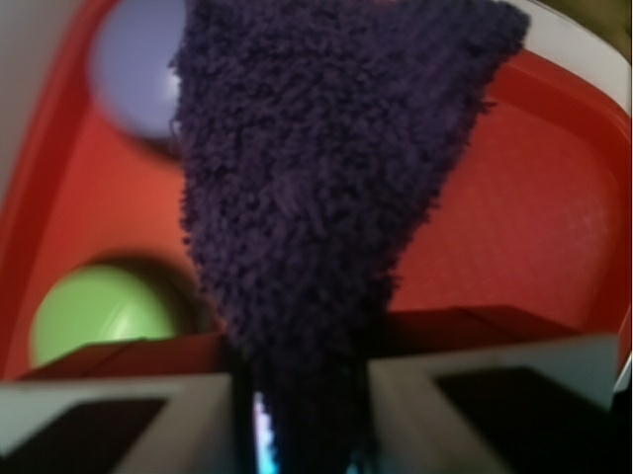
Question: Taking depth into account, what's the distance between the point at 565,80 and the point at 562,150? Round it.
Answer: 0.03 meters.

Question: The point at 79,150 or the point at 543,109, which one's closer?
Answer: The point at 543,109.

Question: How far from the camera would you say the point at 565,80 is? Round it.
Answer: 0.13 meters.

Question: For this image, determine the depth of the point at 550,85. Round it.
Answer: 0.14 meters.

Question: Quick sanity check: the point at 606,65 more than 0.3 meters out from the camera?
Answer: No.

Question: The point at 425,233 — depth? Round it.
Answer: 0.16 meters.

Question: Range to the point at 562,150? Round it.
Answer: 0.15 meters.

